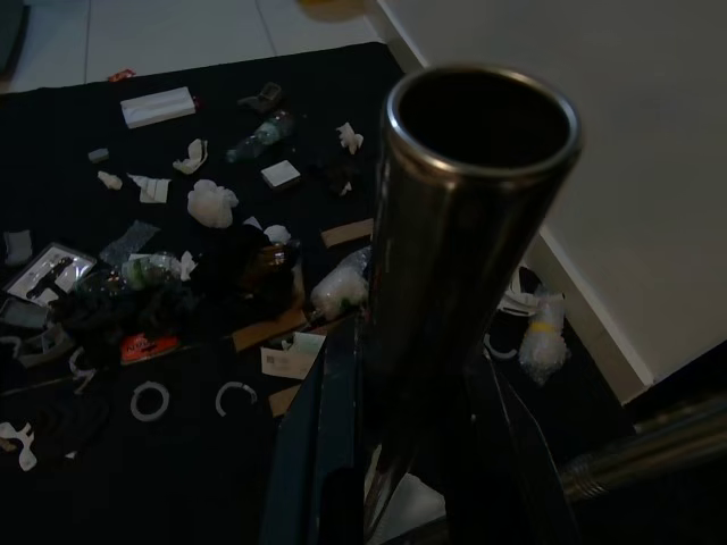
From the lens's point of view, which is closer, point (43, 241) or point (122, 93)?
point (43, 241)

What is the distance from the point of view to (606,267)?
0.74 metres

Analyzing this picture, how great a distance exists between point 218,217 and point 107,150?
405 millimetres

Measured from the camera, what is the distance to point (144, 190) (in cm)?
100.9

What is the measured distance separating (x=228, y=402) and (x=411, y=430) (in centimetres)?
72.4

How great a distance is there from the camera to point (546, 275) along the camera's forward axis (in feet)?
2.85

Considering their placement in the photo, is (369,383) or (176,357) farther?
(176,357)

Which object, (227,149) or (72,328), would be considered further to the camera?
(227,149)

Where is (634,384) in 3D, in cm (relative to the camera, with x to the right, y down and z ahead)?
(42.0, 17.8, 71.4)

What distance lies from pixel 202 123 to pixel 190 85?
17.9cm

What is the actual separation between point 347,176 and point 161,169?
0.43 meters

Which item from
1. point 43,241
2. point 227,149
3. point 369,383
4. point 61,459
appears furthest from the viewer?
point 227,149

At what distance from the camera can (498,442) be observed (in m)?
0.07

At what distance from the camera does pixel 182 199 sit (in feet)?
3.30

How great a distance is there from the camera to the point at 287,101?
1216 millimetres

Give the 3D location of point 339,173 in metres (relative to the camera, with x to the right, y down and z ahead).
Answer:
(-0.060, -0.216, 1.016)

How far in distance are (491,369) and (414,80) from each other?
4.9cm

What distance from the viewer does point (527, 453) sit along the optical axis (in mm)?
68

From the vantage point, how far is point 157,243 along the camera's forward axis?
0.93 m

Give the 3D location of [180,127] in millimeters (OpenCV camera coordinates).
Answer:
(-467, -360, 1149)

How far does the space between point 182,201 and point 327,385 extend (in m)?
1.02

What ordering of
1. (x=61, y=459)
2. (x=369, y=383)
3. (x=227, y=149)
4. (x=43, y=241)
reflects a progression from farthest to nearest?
(x=227, y=149) > (x=43, y=241) > (x=61, y=459) > (x=369, y=383)

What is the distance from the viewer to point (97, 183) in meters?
1.03
